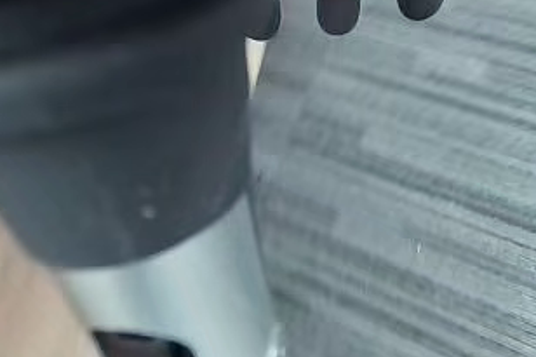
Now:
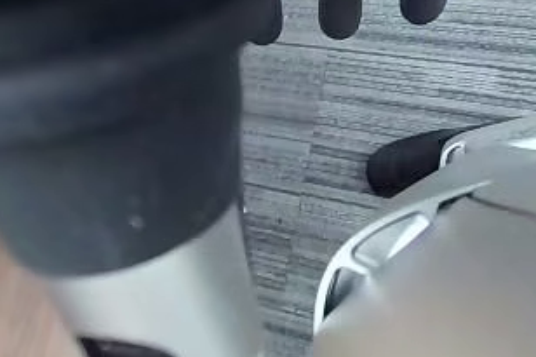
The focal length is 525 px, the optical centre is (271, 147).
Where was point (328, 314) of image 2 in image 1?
moved
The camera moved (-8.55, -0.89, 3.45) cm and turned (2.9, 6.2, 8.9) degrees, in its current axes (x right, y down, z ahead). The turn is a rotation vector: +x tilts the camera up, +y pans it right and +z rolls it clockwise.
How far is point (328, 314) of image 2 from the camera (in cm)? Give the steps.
Match in image 1: it moved, so can't triangulate
Depth by eye ≈ 12.1 cm
